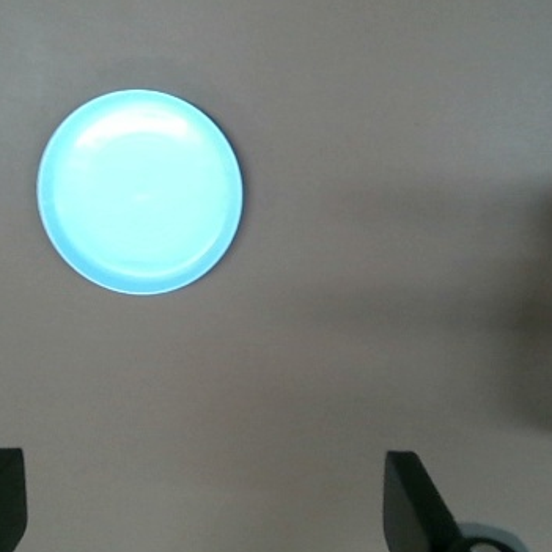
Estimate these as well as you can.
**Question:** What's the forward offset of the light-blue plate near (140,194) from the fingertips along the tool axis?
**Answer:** about 41.2cm

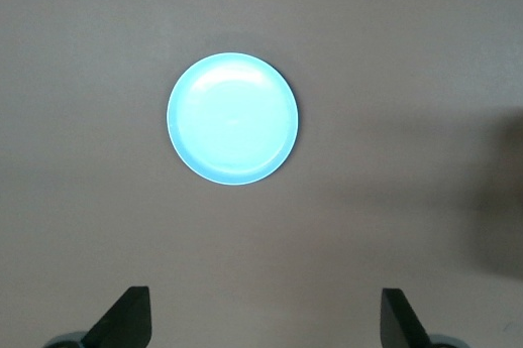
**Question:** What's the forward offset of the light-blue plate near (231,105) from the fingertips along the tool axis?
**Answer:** about 40.7cm

